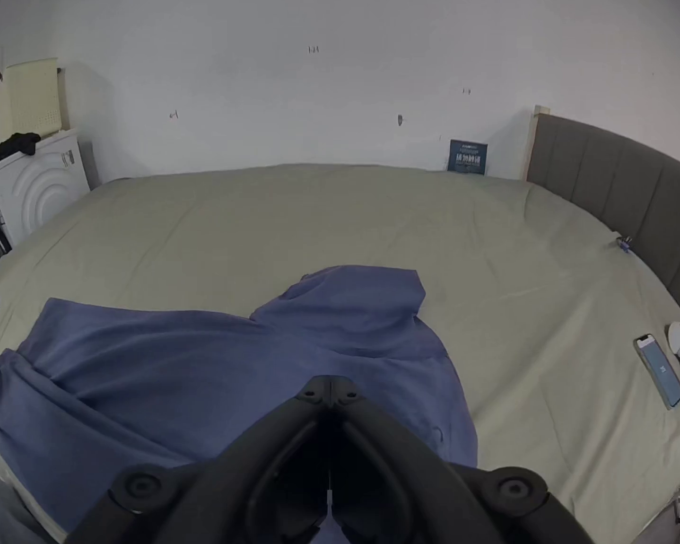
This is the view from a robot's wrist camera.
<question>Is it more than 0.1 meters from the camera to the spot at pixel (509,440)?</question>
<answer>Yes</answer>
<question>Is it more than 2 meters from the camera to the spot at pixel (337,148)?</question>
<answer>No</answer>
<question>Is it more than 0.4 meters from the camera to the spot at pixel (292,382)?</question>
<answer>No</answer>
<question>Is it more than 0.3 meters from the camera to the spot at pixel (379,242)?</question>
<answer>Yes</answer>
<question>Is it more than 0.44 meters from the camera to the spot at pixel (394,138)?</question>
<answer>Yes</answer>
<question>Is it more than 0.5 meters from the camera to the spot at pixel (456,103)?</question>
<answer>Yes</answer>
